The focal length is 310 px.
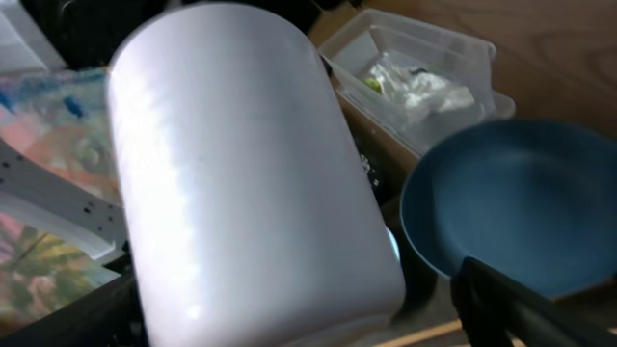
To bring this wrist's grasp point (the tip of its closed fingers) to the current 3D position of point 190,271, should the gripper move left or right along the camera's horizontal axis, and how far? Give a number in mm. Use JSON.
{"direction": "left", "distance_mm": 23}

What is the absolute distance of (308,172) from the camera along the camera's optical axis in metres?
0.067

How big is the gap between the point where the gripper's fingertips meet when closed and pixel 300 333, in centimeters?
3.4

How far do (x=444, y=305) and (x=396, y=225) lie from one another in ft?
0.364

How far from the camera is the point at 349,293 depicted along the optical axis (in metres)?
0.064

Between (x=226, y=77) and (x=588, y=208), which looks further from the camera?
(x=588, y=208)

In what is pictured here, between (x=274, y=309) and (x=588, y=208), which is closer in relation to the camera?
(x=274, y=309)

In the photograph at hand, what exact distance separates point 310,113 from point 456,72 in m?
0.455

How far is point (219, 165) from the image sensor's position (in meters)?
0.063

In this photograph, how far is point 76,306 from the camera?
0.065 metres

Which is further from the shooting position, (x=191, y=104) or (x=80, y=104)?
(x=80, y=104)

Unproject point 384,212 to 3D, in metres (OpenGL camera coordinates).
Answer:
(0.106, -0.055, -0.423)

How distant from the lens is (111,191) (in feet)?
3.430

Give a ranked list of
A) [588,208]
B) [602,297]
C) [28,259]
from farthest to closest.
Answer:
[28,259]
[588,208]
[602,297]

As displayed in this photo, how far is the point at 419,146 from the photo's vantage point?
0.456 m

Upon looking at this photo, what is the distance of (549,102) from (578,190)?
0.142m

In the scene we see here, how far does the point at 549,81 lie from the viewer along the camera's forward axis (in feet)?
1.343

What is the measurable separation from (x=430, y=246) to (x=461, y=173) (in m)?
0.105

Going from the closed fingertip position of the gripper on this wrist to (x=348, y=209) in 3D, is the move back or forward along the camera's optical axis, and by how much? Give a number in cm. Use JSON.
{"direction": "back", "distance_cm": 2.4}

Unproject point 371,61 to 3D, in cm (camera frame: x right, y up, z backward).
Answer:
(13.5, 22.7, -64.0)

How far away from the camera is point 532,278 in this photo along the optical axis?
28.4cm

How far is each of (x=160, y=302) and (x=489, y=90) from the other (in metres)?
0.465

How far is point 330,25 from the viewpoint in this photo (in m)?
0.702

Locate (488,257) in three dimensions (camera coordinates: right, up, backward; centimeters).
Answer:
(18.9, -8.9, -32.2)

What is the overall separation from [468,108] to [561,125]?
0.146 m

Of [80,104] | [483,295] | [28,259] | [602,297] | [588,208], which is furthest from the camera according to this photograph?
[28,259]

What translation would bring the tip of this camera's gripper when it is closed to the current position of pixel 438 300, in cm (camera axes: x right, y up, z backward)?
(13.9, -9.9, -23.0)
